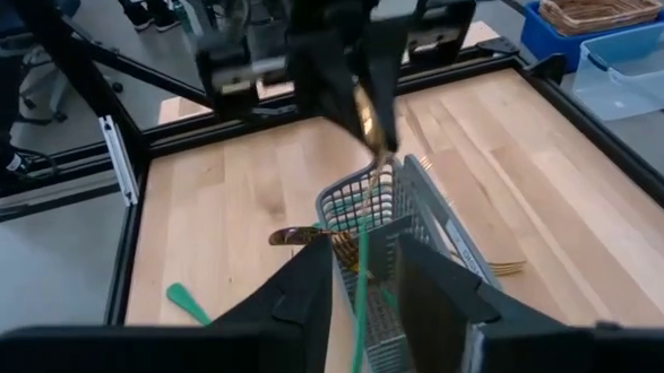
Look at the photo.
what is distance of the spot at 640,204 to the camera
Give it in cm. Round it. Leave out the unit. 48
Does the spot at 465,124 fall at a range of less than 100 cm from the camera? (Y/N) Y
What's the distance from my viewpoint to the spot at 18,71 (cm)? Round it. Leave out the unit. 246
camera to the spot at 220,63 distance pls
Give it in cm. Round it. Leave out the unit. 23
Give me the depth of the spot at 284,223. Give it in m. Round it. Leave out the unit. 0.55
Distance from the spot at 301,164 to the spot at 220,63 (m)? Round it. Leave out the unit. 0.40
